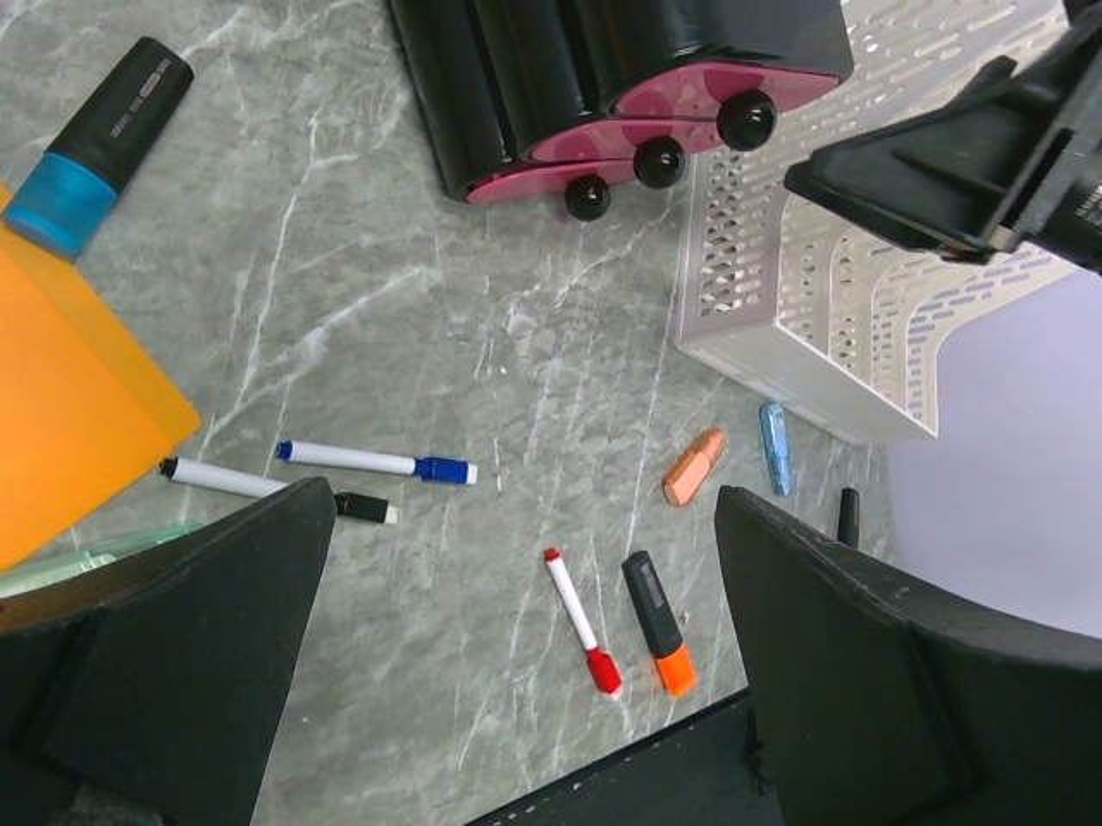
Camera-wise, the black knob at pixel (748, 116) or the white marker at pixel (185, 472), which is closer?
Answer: The white marker
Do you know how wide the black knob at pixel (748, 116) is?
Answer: 3.1 cm
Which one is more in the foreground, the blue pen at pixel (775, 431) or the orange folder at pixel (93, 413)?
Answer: The orange folder
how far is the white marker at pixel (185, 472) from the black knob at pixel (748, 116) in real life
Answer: 31.5 cm
